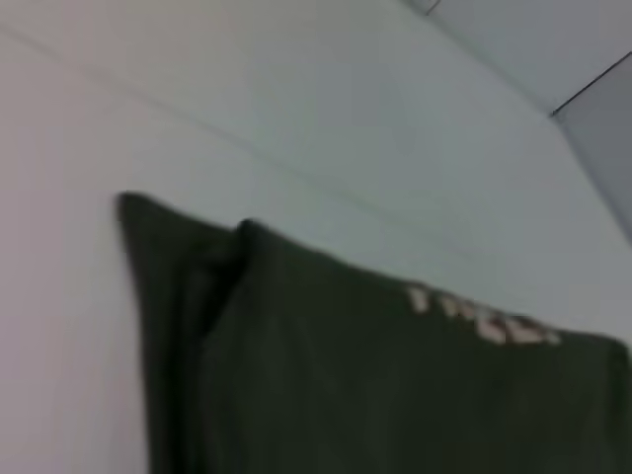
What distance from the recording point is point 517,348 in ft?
1.59

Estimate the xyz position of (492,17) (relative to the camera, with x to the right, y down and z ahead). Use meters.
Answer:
(0.304, -0.373, 1.013)

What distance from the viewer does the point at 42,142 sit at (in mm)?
286

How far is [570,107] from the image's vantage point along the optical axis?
1.15 metres

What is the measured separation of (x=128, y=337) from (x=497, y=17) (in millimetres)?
949

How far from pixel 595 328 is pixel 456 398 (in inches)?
13.00

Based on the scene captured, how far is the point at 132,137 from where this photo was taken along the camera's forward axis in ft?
1.08

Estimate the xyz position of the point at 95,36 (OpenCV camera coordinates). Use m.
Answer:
(-0.128, -0.123, 0.364)

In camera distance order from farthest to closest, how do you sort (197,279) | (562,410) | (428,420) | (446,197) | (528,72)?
(528,72)
(446,197)
(562,410)
(428,420)
(197,279)

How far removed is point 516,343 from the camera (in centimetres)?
48.7

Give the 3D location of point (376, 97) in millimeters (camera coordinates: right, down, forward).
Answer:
(69, -149, 623)

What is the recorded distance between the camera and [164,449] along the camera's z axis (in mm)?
234

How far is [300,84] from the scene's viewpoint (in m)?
0.52

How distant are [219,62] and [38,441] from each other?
1.028 feet

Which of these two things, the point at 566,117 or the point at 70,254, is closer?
the point at 70,254

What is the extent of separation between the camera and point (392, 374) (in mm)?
354

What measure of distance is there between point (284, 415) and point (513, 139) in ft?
2.36

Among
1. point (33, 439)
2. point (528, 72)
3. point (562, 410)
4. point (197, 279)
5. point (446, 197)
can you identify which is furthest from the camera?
point (528, 72)

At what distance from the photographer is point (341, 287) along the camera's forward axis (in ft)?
1.22

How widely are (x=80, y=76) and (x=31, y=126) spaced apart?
5.9 cm

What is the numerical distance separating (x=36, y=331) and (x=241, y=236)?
5.17 inches

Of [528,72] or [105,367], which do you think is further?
[528,72]

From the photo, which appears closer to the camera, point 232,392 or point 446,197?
point 232,392
